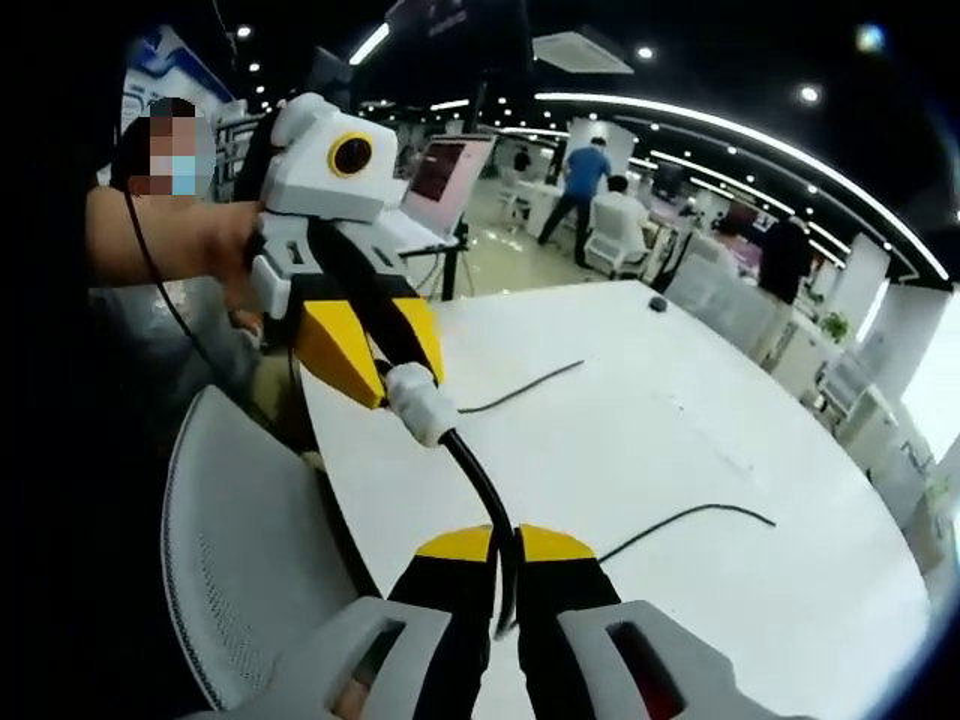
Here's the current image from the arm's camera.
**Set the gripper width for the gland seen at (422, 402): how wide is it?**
approximately 1.8 cm

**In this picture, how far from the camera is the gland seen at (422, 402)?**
approximately 11.0 cm

